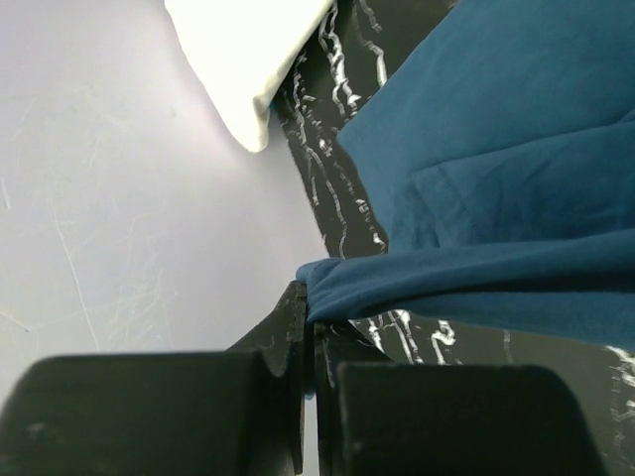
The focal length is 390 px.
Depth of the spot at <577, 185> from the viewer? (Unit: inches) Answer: About 7.2 inches
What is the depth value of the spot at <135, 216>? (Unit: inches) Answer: About 14.8 inches
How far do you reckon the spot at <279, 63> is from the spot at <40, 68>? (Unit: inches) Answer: About 9.4 inches
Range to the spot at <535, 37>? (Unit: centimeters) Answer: About 18.9 centimeters
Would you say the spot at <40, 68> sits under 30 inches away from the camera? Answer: Yes
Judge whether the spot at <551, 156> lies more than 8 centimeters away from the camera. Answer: Yes
